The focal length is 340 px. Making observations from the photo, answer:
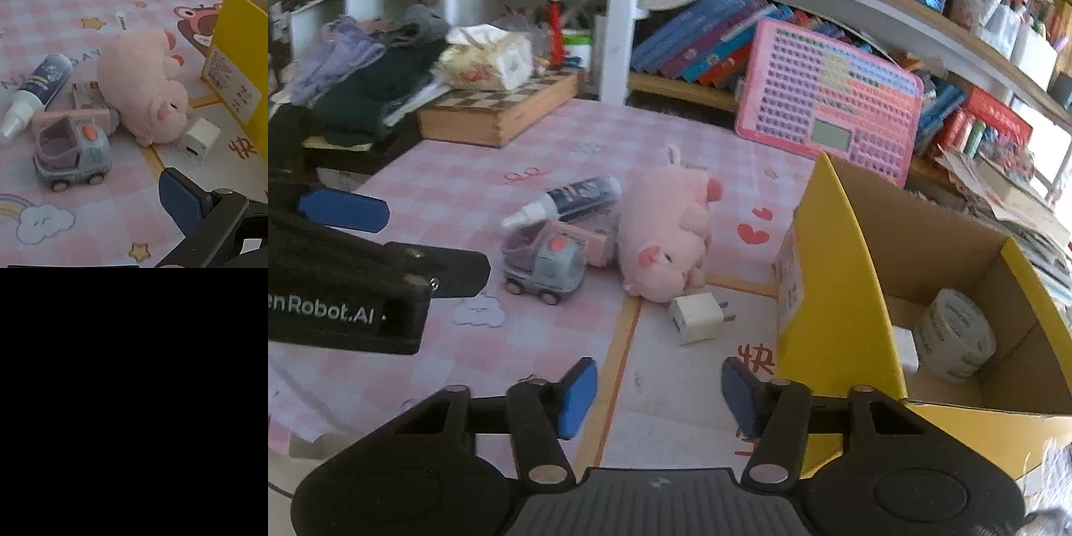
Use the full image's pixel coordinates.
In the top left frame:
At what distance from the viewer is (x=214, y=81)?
378 mm

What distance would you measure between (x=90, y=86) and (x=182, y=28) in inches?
8.60

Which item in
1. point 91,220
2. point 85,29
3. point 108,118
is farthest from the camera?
point 85,29

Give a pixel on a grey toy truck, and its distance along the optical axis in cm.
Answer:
[71, 149], 24.2 cm

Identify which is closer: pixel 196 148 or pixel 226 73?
pixel 196 148

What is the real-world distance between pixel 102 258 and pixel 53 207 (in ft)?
0.182

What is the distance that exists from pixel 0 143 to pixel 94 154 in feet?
0.302

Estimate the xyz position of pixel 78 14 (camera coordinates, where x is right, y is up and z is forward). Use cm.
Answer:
(-7.8, 17.1, 46.1)

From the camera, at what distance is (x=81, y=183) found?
0.270 meters

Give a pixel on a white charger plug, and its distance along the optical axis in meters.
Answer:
(198, 139), 0.291 meters

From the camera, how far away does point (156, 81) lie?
285mm

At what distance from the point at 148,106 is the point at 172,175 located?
14.7cm

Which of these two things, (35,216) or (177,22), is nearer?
(35,216)

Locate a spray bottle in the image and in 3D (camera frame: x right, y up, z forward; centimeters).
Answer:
(35, 90), at (-8.7, 3.8, 29.0)

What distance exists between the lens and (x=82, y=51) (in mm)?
398

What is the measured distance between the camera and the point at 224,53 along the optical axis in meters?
0.350

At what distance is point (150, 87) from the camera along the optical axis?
0.284m

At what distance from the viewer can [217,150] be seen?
0.320m

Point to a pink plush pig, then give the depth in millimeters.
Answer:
(142, 83), 284 millimeters

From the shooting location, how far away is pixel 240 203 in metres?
0.098

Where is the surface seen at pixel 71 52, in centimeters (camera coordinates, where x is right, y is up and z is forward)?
(-7.3, 9.8, 39.3)
